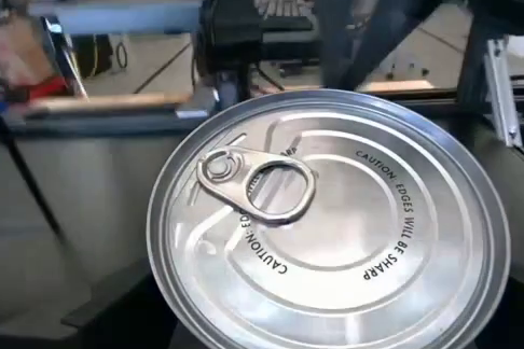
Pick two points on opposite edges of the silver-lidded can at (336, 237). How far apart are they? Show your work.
Real size ≈ 8.7 cm
Edge pixels: (148, 237), (508, 237)
Apparent size = 508 - 148 = 360 px
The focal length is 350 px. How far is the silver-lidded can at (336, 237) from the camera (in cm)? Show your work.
Distance from the camera = focal length · real size / apparent size = 350 · 8.7 / 360 = 8.5 cm
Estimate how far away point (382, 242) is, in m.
0.087
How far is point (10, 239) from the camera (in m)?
0.319
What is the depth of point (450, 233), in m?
0.086
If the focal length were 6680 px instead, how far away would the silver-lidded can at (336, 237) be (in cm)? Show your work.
Distance from the camera = focal length · real size / apparent size = 6680 · 8.7 / 360 = 161.4 cm
